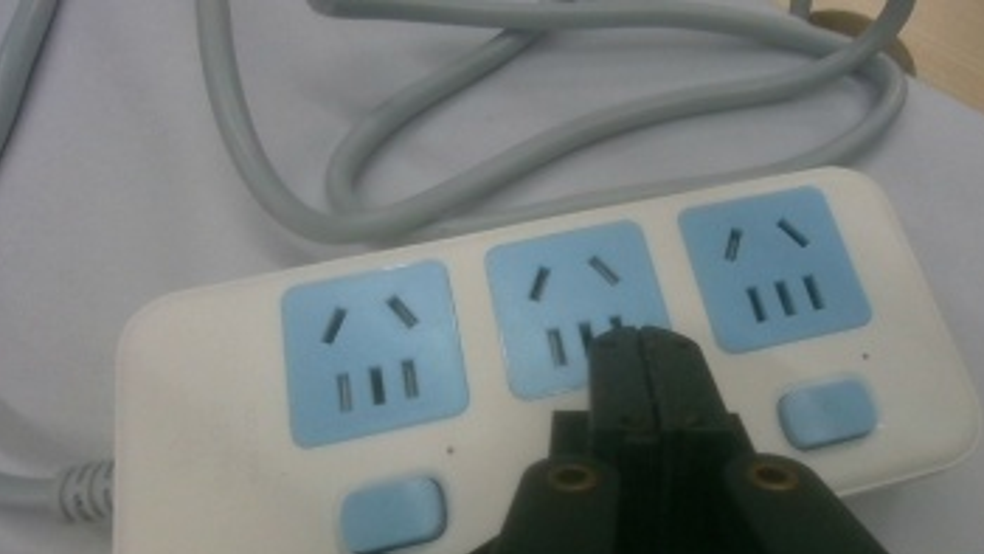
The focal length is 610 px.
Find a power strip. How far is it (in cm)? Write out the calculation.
Pixel: (341, 389)
Edge pixels: (117, 491), (928, 291)
Apparent size = √((928 − 117)² + (491 − 291)²) = 835 px
Real size ≈ 16.4 cm
Distance from the camera = focal length × real size ÷ apparent size = 610 × 16.4 ÷ 835 = 12.0 cm
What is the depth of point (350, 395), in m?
0.117
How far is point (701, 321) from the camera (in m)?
0.125
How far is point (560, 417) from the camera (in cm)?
8.7
